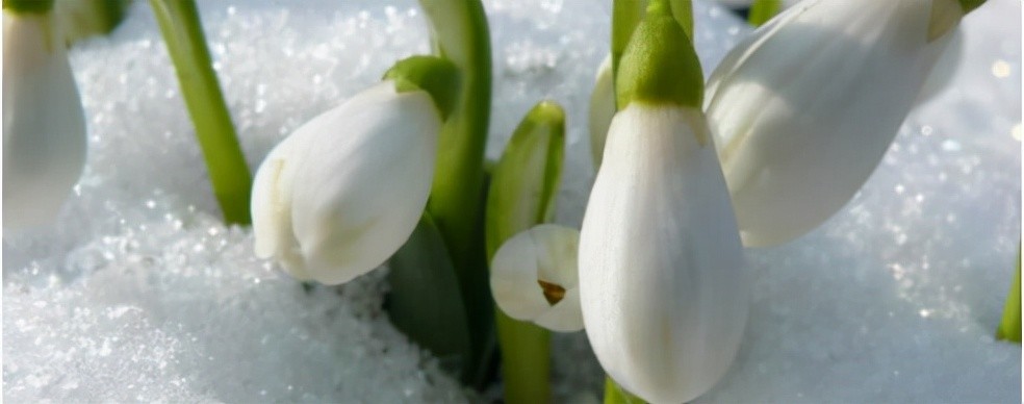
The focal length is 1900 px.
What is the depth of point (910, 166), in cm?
23.1
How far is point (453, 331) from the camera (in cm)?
20.5
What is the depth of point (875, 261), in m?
0.213
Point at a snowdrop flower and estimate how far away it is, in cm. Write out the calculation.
Position in the image: (350, 180)
Endpoints: (281, 263), (450, 66)
Span in the image = √((450 - 281)² + (263 - 66)²) = 260 px
Physical span ≈ 2.2 cm
Depth = focal length × physical span / span in the image = 1900 × 2.2 / 260 = 16.1 cm
